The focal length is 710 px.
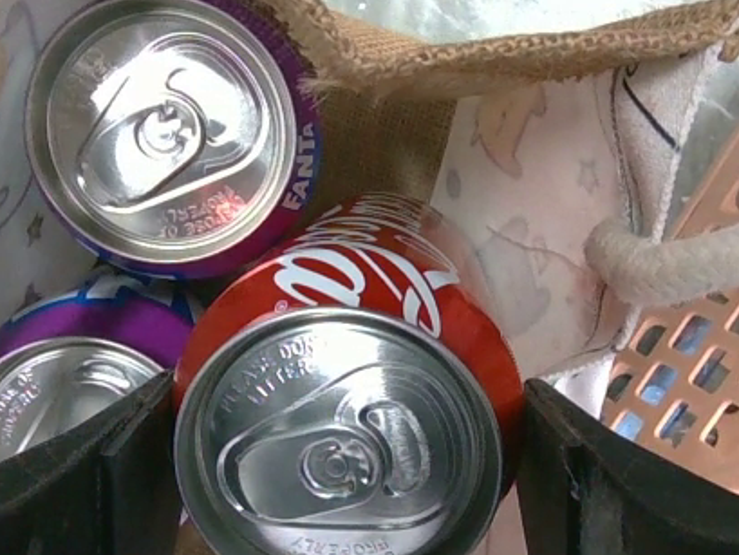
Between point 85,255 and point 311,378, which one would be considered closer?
point 311,378

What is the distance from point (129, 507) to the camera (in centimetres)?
9.7

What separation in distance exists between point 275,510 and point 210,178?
7.0 centimetres

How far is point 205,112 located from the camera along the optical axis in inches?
5.71

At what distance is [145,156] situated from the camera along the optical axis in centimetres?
14.6

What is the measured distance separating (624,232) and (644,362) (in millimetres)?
135

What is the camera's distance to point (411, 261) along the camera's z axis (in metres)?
0.12

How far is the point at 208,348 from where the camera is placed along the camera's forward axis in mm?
113

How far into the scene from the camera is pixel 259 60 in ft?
0.47

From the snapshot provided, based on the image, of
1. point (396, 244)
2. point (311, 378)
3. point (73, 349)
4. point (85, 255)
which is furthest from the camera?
point (85, 255)

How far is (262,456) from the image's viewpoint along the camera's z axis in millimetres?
111

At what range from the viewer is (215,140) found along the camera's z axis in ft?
0.48

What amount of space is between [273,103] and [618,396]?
0.18 m

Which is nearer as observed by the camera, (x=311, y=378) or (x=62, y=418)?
(x=311, y=378)

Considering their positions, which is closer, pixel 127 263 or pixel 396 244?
pixel 396 244

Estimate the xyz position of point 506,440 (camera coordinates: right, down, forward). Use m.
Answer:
(0.023, 0.027, 0.116)

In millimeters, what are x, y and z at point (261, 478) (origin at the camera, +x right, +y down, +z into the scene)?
(-17, 32, 112)

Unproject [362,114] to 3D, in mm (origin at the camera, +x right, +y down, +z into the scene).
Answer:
(-2, -53, 236)

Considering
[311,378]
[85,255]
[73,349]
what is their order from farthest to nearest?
[85,255]
[73,349]
[311,378]

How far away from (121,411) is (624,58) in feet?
0.34

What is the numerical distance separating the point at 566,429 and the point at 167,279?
102 mm

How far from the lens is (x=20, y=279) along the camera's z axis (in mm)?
201

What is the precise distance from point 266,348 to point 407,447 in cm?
2.7
